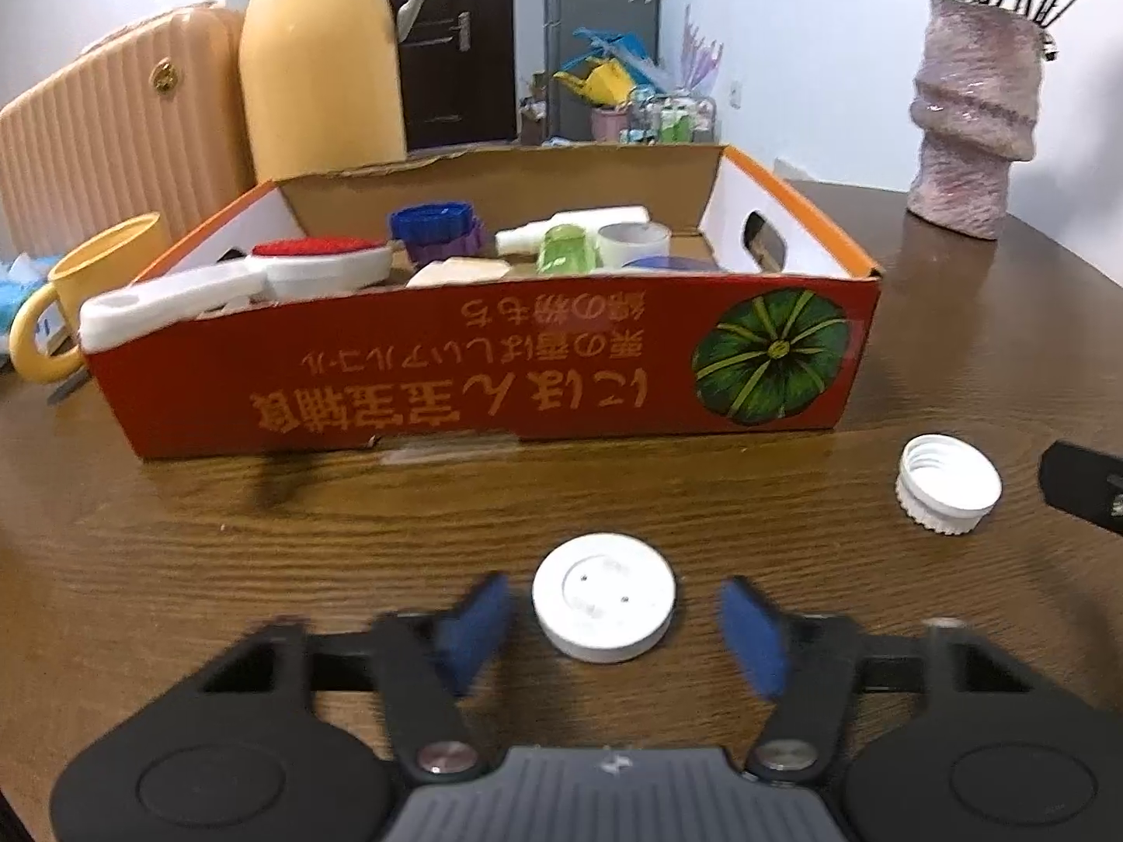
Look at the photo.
If you flipped this picture across its vertical axis, on which side of the green bottle at column 564, row 250 would the white threaded cap at column 949, row 485 be: right or left?
A) right B) left

B

Were this image turned on its side clockwise, would the blue ridged cap at column 431, row 224 be shown below or above the flat white round lid?
A) above B) below

A

Leave the rightmost of the two items and take the other. Which one gets taken, the flat white round lid or the white threaded cap at column 949, row 485?
A) the white threaded cap B) the flat white round lid

B

